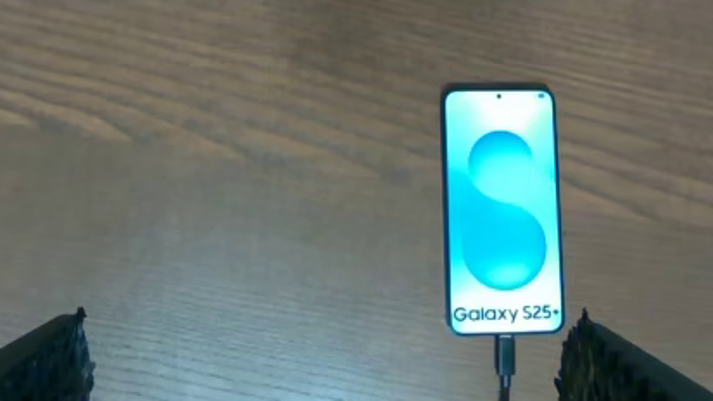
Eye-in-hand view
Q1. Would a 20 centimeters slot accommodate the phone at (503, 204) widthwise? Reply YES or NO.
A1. YES

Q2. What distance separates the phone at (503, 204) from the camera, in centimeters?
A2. Around 36.1 centimeters

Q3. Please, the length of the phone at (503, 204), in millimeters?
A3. Around 159 millimeters

